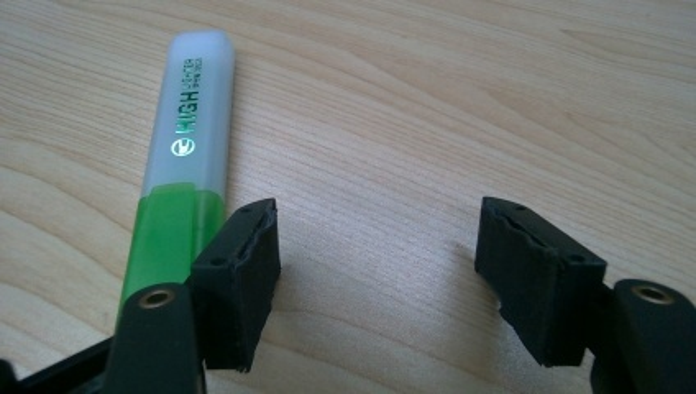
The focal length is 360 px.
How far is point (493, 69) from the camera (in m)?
0.15
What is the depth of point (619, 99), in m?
0.14
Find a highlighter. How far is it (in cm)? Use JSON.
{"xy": [179, 217], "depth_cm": 10.0}
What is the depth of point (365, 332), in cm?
9.8
